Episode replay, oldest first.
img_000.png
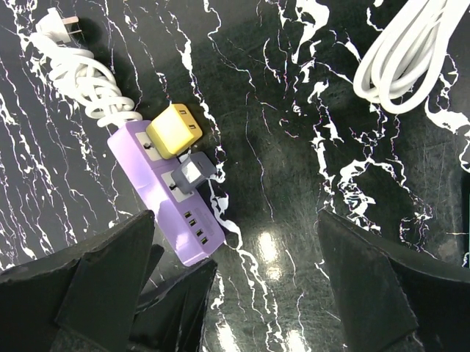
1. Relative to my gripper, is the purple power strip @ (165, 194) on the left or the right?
left
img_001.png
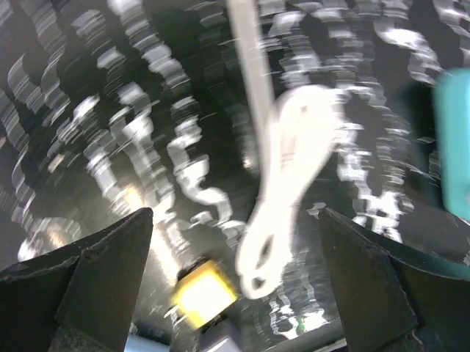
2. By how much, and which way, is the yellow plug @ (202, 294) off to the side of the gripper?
3.0 cm left
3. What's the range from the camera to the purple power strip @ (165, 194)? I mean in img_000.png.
approx. 28.1 cm
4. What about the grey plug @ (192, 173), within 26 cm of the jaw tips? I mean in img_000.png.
yes
